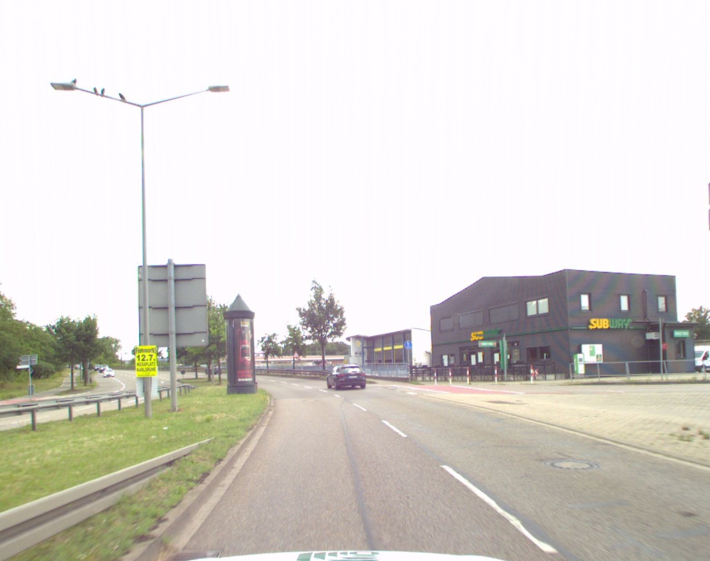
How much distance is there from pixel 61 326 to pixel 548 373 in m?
46.8

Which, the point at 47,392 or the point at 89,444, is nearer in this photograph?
the point at 89,444

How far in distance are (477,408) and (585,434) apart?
585 centimetres

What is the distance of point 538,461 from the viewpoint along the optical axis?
7.30 meters

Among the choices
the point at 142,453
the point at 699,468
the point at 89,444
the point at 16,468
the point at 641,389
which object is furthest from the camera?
the point at 641,389

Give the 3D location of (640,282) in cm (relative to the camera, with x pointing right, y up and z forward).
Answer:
(2028, -38, 3752)

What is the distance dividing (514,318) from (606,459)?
110 ft

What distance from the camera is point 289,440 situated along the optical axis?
1030cm

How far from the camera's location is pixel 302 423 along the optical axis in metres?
13.4

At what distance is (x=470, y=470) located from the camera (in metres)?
6.77

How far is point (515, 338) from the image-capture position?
39.5m

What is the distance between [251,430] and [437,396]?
11.9 meters

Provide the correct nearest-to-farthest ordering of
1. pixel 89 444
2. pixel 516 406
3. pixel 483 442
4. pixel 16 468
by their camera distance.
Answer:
pixel 16 468 < pixel 483 442 < pixel 89 444 < pixel 516 406

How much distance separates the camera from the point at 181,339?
59.7ft

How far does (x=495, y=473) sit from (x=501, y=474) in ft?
0.45

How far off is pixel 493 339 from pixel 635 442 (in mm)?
34000

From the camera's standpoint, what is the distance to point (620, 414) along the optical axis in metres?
13.0

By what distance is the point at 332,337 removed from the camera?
49.0 m

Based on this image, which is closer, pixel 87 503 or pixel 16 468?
pixel 87 503

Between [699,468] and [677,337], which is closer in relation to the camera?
[699,468]

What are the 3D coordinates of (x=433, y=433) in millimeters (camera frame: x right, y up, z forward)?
(1658, -3220, 10488)

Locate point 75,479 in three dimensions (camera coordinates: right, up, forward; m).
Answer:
(-3.80, -2.66, 6.37)

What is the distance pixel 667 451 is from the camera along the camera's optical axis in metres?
7.59
